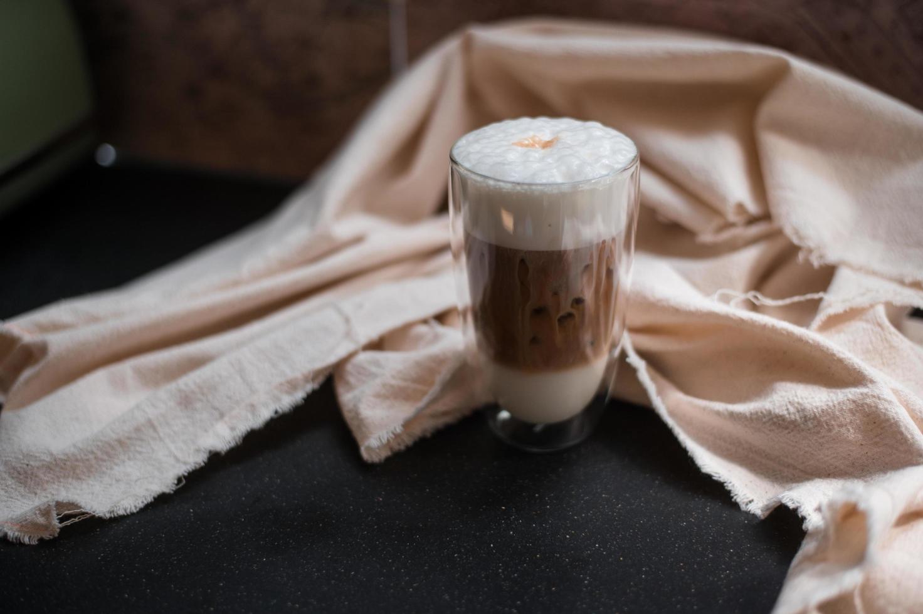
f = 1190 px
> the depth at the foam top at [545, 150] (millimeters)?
504 millimeters
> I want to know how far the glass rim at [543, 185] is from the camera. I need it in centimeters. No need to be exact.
48 centimeters
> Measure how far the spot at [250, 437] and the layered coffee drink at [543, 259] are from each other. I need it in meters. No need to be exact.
0.17 meters
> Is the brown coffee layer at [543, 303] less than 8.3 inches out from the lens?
No
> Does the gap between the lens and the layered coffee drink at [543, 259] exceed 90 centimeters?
No
